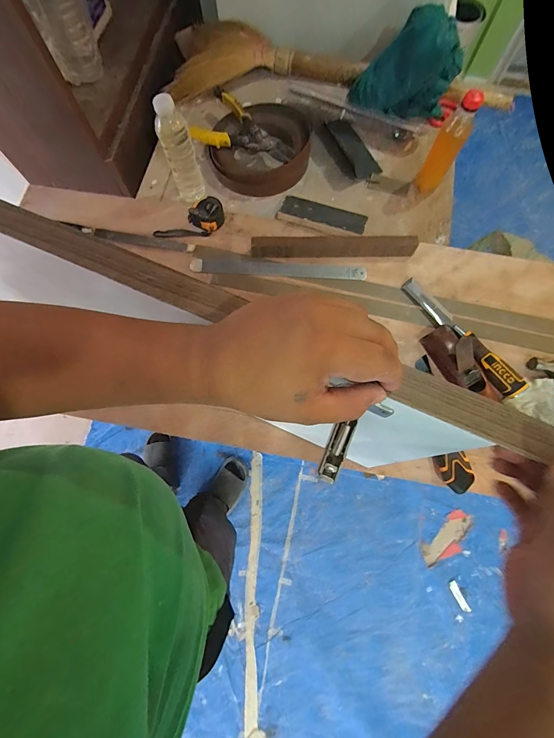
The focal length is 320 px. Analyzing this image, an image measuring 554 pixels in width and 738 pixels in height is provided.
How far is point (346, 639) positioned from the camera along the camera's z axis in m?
1.095

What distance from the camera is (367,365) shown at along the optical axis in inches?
7.39

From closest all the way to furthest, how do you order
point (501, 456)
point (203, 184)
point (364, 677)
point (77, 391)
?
point (77, 391) < point (501, 456) < point (203, 184) < point (364, 677)

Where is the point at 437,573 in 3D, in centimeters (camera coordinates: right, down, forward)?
(57.3, 72.9, 114.9)

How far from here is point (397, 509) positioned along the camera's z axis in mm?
1210

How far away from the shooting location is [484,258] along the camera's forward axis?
2.085 feet

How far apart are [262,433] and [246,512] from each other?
0.785 meters

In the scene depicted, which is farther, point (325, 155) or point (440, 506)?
point (440, 506)

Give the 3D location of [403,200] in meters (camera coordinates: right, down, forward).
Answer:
(0.266, -0.356, 0.679)

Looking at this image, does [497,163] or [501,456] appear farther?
[497,163]

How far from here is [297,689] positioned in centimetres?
105.5

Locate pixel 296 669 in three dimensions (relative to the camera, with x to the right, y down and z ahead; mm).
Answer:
(65, 997, 1068)

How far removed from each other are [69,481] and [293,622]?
3.813 feet

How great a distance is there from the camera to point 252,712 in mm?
1030

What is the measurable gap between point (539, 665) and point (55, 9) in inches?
42.88

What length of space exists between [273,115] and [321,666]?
159.6 centimetres

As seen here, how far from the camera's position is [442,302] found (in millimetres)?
611

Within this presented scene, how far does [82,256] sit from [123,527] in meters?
0.222

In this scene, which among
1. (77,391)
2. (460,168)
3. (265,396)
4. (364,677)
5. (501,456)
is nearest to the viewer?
(265,396)

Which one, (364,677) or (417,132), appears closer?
(417,132)

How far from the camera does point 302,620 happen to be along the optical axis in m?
1.106

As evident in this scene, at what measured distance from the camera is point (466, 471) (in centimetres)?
50.7

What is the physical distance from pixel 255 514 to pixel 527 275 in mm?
1085
